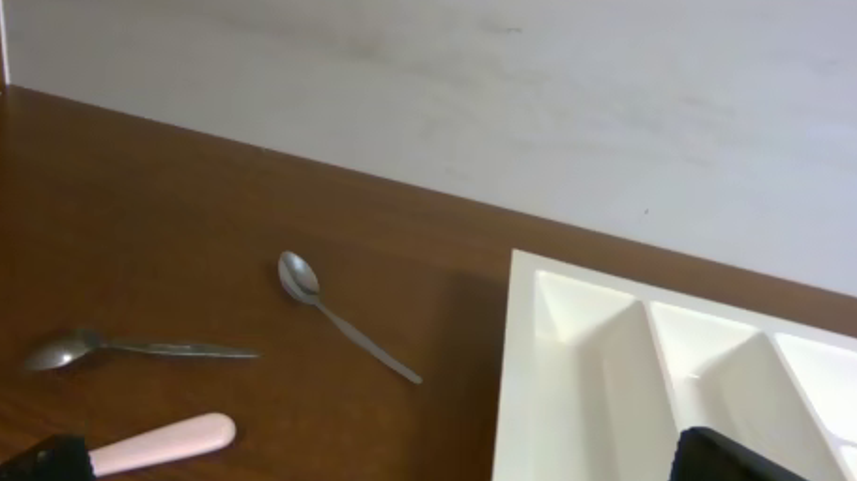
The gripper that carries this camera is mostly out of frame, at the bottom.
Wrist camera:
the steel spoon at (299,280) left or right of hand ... Left
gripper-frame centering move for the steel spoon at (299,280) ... Left by 2 inches, down by 6 inches
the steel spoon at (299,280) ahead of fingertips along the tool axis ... 12 inches
